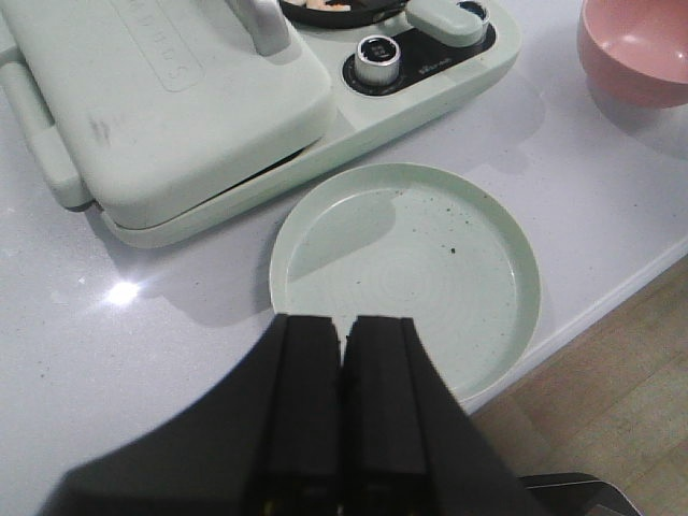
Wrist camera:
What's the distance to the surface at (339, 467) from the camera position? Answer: 7.2 cm.
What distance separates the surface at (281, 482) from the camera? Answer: 7.1 cm.
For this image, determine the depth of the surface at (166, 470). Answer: 6.5 cm.
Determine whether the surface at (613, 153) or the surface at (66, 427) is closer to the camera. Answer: The surface at (66, 427).
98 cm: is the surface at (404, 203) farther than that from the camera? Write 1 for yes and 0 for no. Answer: 0
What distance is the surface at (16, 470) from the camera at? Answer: 31.4 cm.
